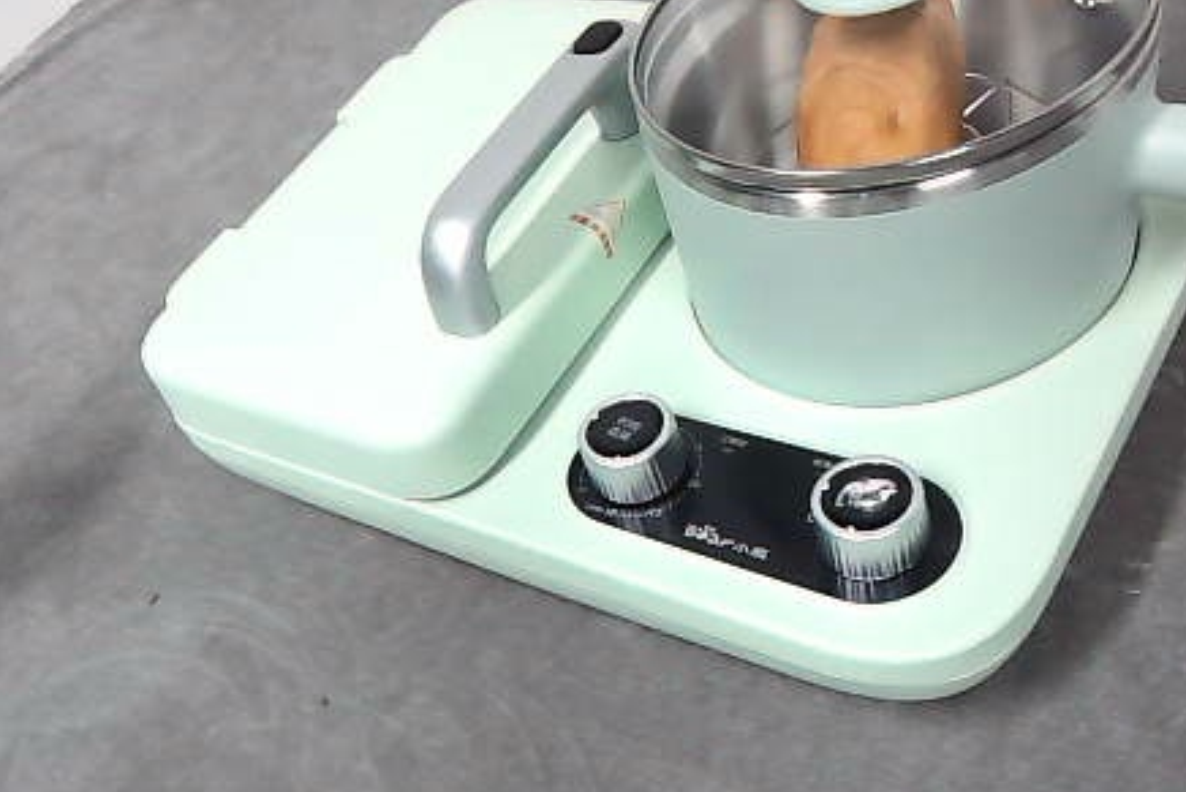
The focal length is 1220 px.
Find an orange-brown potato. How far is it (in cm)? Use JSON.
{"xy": [882, 83], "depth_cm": 37.2}
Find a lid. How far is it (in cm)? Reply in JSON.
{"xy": [1056, 6], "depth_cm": 38.7}
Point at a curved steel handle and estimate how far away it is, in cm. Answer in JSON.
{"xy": [586, 80], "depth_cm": 43.4}
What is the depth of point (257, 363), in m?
0.46
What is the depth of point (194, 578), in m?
0.53
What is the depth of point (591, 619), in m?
0.46
